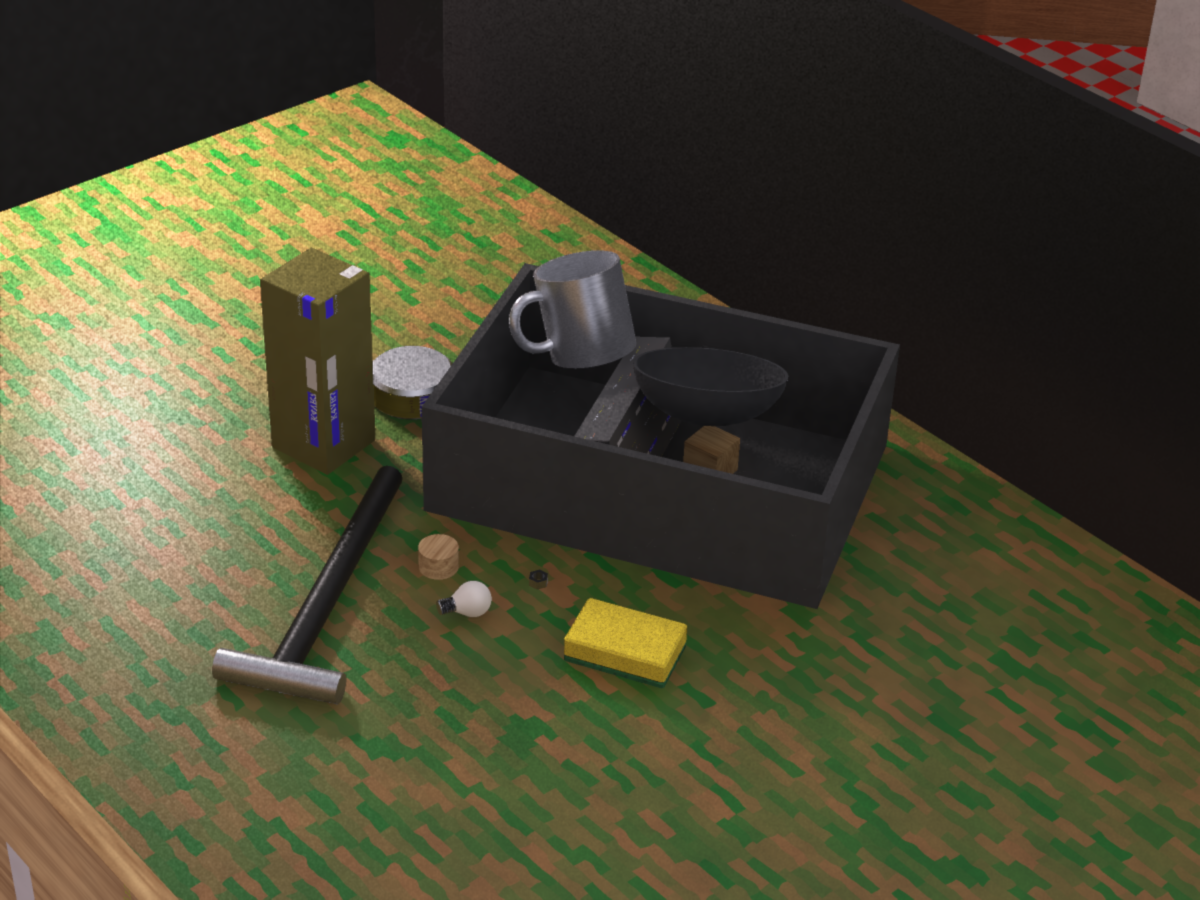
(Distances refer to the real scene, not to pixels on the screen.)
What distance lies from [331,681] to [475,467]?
0.886 ft

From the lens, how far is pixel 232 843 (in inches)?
69.42

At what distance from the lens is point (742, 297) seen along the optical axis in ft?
8.479

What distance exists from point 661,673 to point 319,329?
44.7cm

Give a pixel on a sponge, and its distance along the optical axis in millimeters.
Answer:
[625,643], 1923 millimeters

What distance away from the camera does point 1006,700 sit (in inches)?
75.58

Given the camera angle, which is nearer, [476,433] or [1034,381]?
[476,433]

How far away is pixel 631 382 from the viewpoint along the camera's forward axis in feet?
6.920

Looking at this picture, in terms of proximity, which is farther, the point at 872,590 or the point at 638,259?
the point at 638,259

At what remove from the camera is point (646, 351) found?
215.2cm

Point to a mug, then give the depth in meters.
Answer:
(579, 310), 2.107 meters

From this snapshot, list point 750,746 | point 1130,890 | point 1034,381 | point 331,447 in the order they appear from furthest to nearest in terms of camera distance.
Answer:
point 1034,381 → point 331,447 → point 750,746 → point 1130,890

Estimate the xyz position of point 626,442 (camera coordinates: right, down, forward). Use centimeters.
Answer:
(2.4, -0.7, 207.2)

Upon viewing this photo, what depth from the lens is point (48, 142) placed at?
2497mm

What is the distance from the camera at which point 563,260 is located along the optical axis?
2170mm

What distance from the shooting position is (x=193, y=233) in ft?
8.123

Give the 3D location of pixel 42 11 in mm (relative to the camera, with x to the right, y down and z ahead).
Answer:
(-597, -469, 2410)

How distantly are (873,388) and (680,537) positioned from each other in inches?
9.16

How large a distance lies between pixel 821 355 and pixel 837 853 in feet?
1.838
